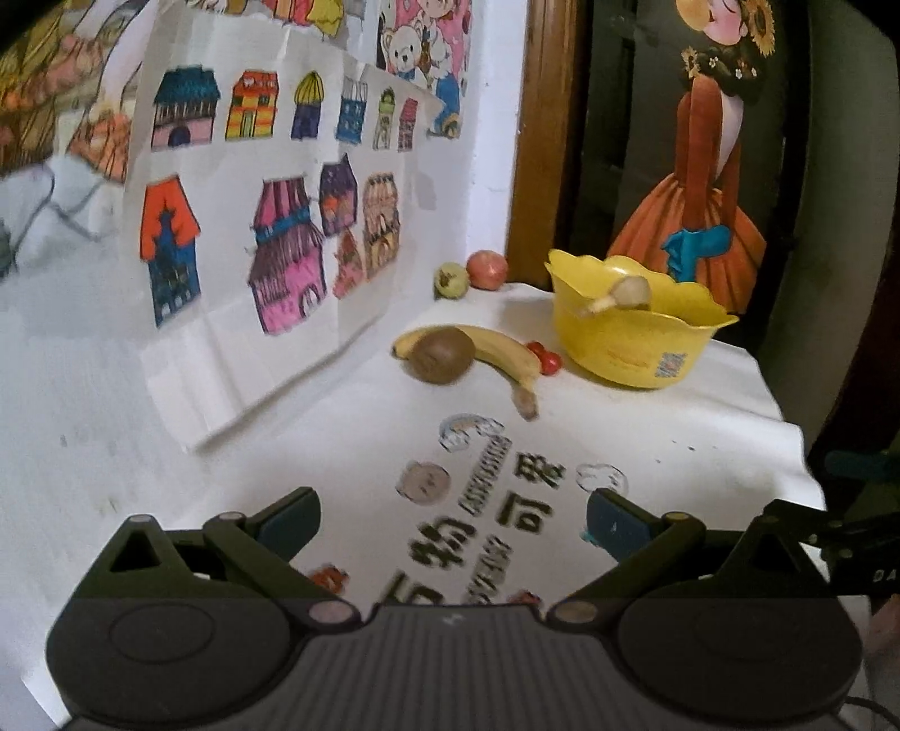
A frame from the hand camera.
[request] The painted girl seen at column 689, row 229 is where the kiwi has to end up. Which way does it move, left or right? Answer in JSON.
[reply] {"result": "right"}
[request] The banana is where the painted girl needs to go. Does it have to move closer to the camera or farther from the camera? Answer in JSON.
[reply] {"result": "closer"}
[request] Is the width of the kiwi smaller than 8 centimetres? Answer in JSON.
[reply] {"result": true}
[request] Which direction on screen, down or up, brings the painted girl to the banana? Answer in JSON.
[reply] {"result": "down"}
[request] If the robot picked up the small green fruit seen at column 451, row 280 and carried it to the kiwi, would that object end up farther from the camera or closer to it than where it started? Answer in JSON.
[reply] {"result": "closer"}
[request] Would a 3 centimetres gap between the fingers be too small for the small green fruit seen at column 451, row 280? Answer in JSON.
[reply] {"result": true}
